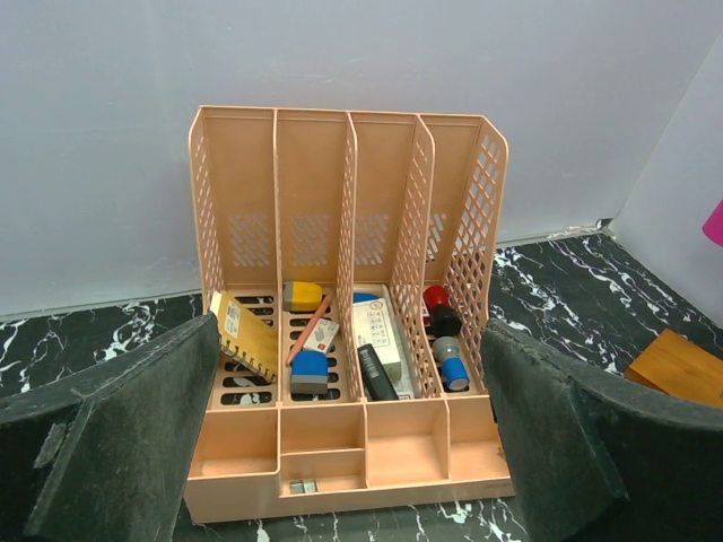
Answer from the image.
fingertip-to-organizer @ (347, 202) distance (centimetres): 36.9
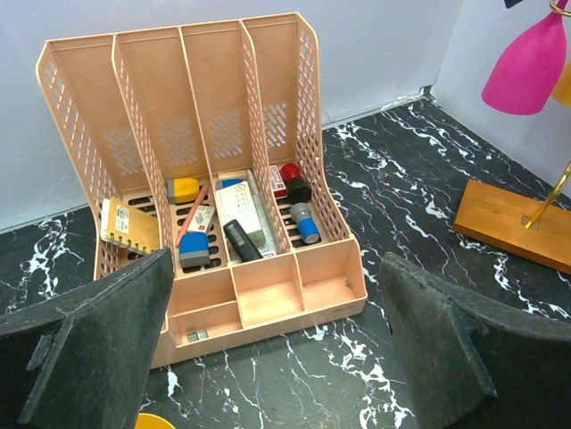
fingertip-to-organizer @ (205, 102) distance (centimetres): 44.1
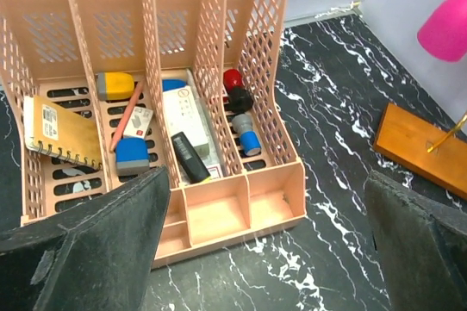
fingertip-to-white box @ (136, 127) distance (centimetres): 40.3
